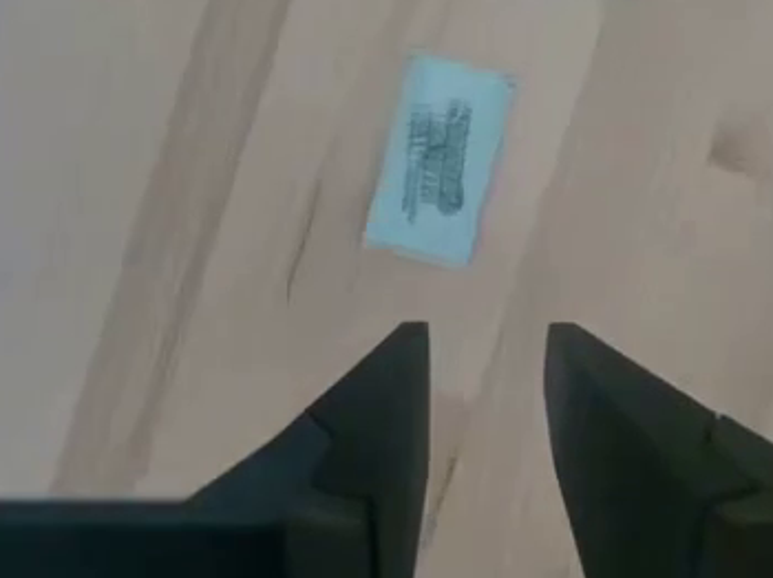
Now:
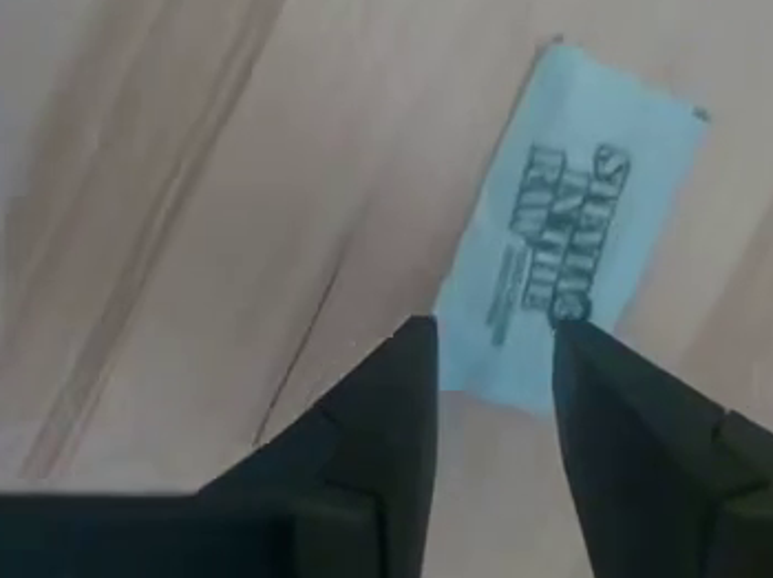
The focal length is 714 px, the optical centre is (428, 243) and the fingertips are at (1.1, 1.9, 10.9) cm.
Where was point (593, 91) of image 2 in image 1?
[442, 75]
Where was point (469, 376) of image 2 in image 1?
[395, 240]
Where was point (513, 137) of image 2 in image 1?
[401, 107]
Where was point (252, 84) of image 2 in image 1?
[260, 106]
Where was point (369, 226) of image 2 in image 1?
[330, 168]
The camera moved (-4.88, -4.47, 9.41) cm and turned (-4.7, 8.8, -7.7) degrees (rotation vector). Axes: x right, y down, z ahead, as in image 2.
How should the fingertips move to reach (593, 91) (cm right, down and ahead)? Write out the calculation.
Same point in image 1: (442, 75)
Lens distortion: small
Corrected for the turn = (442, 75) rotated by (4.7, -8.8, 7.7) degrees = (358, 7)
Parallax in x = 358 - 593 = -235 px
Pixels from centre = 358 - 428 = -70 px
Depth = (focal length * move right - pixels from centre * move ahead) / parallax = (714 * (-4.88) - (-70) * 9.41) / (-235) = (-3484.32 - (-658.7)) / (-235) = -2825.62 / (-235) = 12.0 cm
Right of the camera = (x - centre x) * depth / focal length = (593 - 428) * 12.0 / 714 = 2.8 cm
Down from the camera = (y - centre y) * depth / focal length = (91 - 243) * 12.0 / 714 = -2.6 cm
From the fingertips = (right, down, depth) - fingertips = (2.8, -2.6, 12.0) - (1.1, 1.9, 10.9) = (1.7, -4.5, 1.1) cm
Between the fingers? no
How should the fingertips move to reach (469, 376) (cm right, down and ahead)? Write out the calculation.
Same point in image 1: (395, 240)
Lens distortion: small
Corrected for the turn = (395, 240) rotated by (4.7, -8.8, 7.7) degrees = (288, 169)
Parallax in y = 169 - 376 = -207 px
Pixels from centre = 169 - 243 = -74 px
Depth = (focal length * move down - pixels from centre * move ahead) / parallax = (714 * (-4.47) - (-74) * 9.41) / (-207) = (-3191.58 - (-696.34)) / (-207) = -2495.24 / (-207) = 12.1 cm
Right of the camera = (x - centre x) * depth / focal length = (469 - 428) * 12.1 / 714 = 0.7 cm
Down from the camera = (y - centre y) * depth / focal length = (376 - 243) * 12.1 / 714 = 2.3 cm
From the fingertips = (right, down, depth) - fingertips = (0.7, 2.3, 12.1) - (1.1, 1.9, 10.9) = (-0.4, 0.4, 1.2) cm
Between the fingers? maybe
